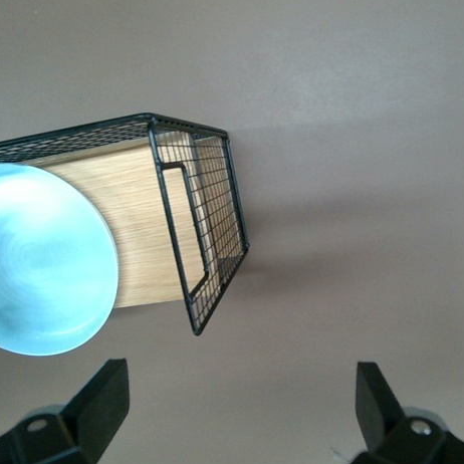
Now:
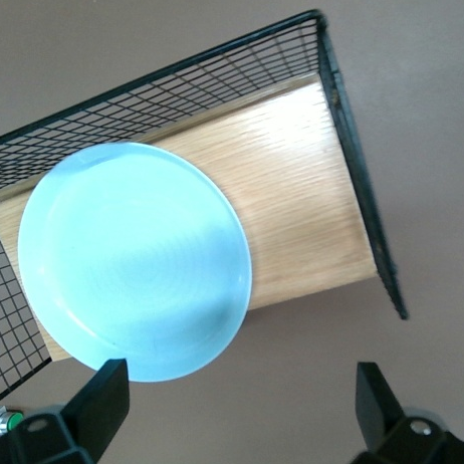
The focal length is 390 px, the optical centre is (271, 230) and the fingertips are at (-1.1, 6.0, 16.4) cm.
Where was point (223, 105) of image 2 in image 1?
[110, 145]
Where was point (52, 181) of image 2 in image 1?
out of view
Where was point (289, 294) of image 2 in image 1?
[152, 299]
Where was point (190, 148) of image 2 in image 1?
[82, 174]
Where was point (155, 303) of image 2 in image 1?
[45, 292]
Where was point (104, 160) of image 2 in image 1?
[7, 174]
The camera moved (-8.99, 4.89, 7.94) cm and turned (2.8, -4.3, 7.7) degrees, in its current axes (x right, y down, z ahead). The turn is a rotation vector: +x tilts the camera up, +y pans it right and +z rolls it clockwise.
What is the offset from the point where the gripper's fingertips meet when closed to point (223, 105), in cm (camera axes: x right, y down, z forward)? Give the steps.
In image 1: (110, 145)
Lens distortion: small
With the camera's turn undone = (110, 145) rotated by (-2.8, 4.3, -7.7) degrees = (136, 186)
Parallax in x = 136 - 223 = -87 px
Pixels from centre = 136 - 271 = -135 px
Depth = (focal length * move right - pixels from centre * move ahead) / parallax = (390 * (-8.99) - (-135) * 7.94) / (-87) = (-3506.1 - (-1071.9)) / (-87) = -2434.2 / (-87) = 28.0 cm
Right of the camera = (x - centre x) * depth / focal length = (223 - 271) * 28.0 / 390 = -3.4 cm
Down from the camera = (y - centre y) * depth / focal length = (105 - 230) * 28.0 / 390 = -9.0 cm
Offset = (right, down, depth) - fingertips = (-3.4, -9.0, 28.0) - (-1.1, 6.0, 16.4) = (-2.3, -15.0, 11.6) cm
Between the fingers? no
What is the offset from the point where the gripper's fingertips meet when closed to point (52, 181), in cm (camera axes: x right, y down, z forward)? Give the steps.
In image 1: out of view, so can't triangulate
Depth ≈ 28.9 cm
Right of the camera ≈ -16.4 cm
Down from the camera ≈ -3.7 cm
Offset = (right, down, depth) - fingertips = (-16.4, -3.7, 28.9) - (-1.1, 6.0, 16.4) = (-15.3, -9.7, 12.5) cm
Between the fingers? no
